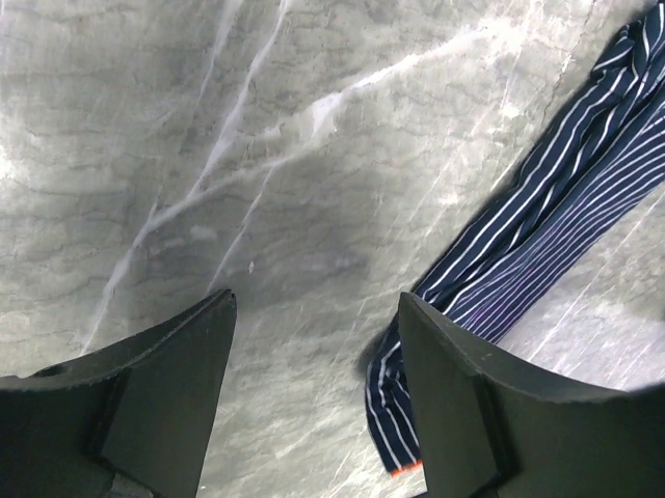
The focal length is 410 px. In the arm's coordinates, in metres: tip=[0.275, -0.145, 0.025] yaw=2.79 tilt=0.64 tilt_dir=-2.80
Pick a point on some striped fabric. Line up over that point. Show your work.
Striped fabric: at (596, 163)
Going straight down, the gripper lands at: (295, 277)
Gap right in the image ≈ 0.165 m
Gap up in the image ≈ 0.030 m
Image right, in the arm's axes = (cos(yaw), sin(yaw)) = (cos(2.79), sin(2.79)) = (-0.939, 0.344)
Image up, in the arm's axes = (-sin(yaw), cos(yaw)) = (-0.344, -0.939)
Move = gap right * image right + gap up * image up = 0.165 * (-0.939, 0.344) + 0.030 * (-0.344, -0.939) = (-0.165, 0.029) m
Goal = tip + move = (0.275, -0.145) + (-0.165, 0.029) = (0.110, -0.116) m
Distance to move = sqrt((-0.165)^2 + 0.029^2) = 0.168 m
Lined up already (within 0.02 m)? 0.168 >= 0.02, so no
